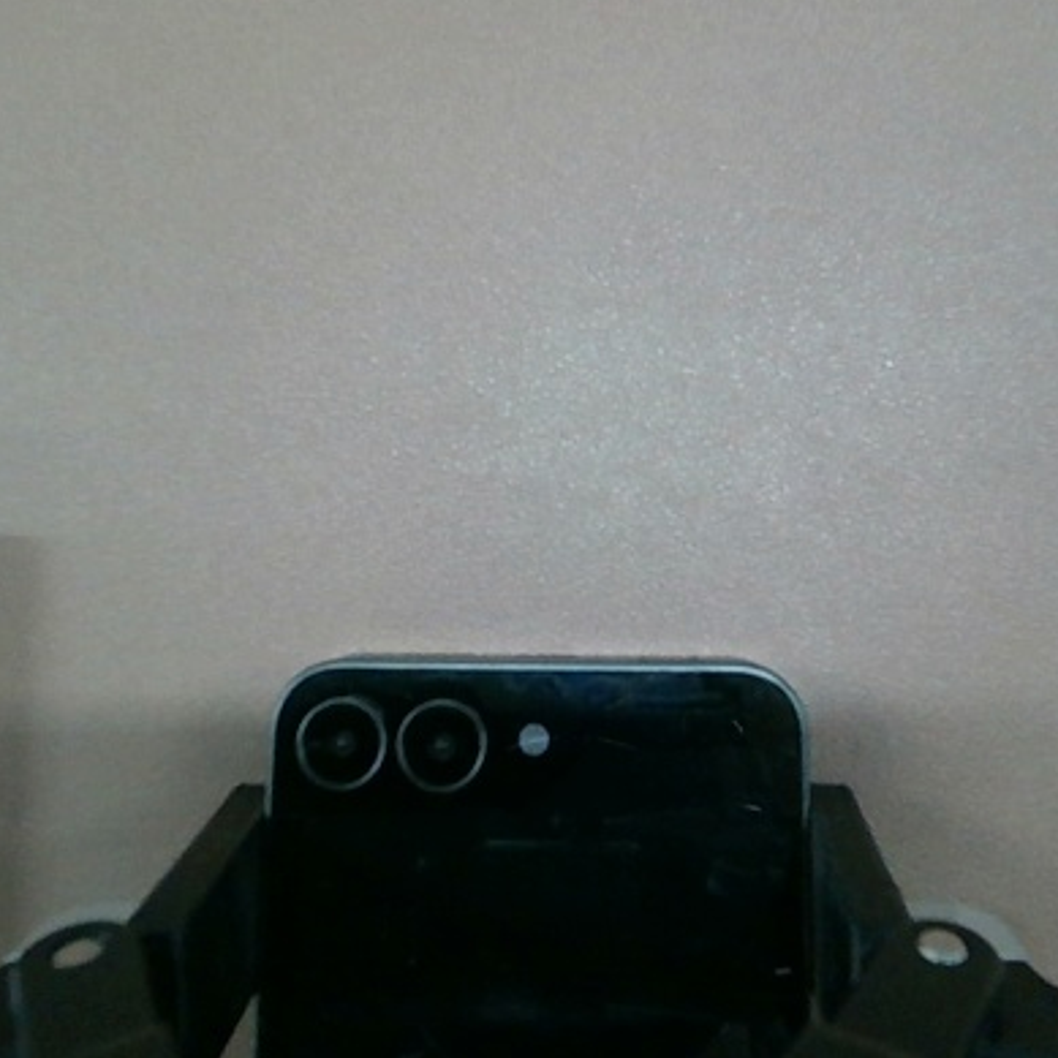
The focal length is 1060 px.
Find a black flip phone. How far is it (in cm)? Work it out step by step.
Position in the image: (534, 863)
Opposite edges: (267, 863), (803, 863)
Apparent span = 803 - 267 = 536 px
True span ~ 7.0 cm
Distance from the camera = focal length * true span / apparent span = 1060 * 7.0 / 536 = 13.8 cm
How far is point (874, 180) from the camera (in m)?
0.163
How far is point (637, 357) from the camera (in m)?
0.160
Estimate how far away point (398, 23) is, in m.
0.168
